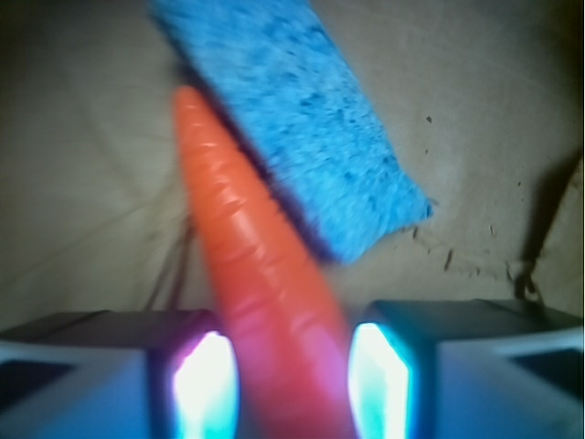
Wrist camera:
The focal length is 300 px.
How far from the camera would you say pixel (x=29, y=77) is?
The distance between the lens and pixel (x=29, y=77) is 0.073 m.
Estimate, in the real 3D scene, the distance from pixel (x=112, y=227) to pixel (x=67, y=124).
From pixel (x=112, y=227) to pixel (x=67, y=124) it is 0.029 m.
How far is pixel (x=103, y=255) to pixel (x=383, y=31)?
The Euclidean distance from pixel (x=103, y=255) to pixel (x=383, y=31) measures 0.101 m.
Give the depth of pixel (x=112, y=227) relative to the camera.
Seen from the camera, pixel (x=112, y=227) lies at a depth of 0.076 m.
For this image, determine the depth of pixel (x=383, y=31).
The distance between the camera and pixel (x=383, y=31) comes out to 0.086 m.
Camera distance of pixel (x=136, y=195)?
The photo places pixel (x=136, y=195) at a depth of 0.076 m.
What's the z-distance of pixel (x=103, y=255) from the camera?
The distance between the camera and pixel (x=103, y=255) comes out to 0.075 m.
